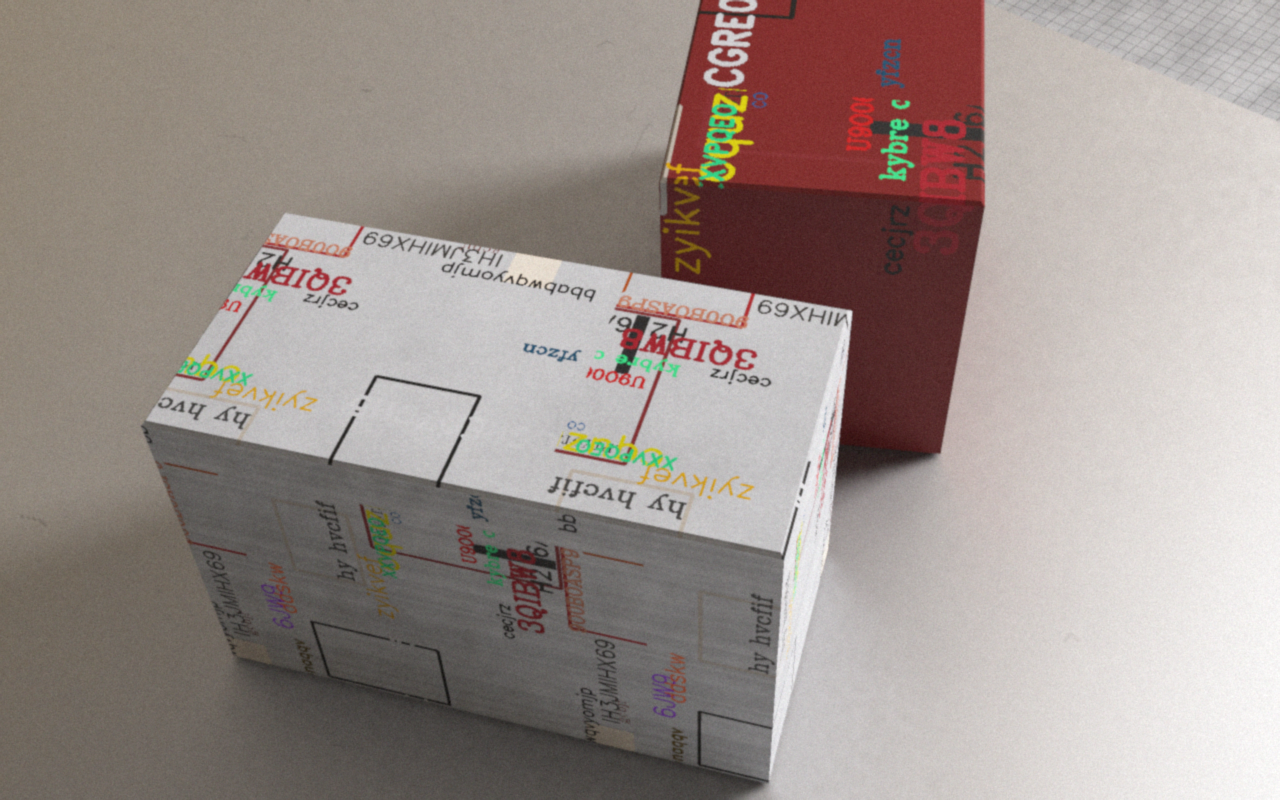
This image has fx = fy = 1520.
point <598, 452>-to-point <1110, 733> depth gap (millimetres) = 45
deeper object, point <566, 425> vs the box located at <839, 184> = box located at <839, 184>
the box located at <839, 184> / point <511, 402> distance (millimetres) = 86
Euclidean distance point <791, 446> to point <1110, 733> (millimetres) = 102
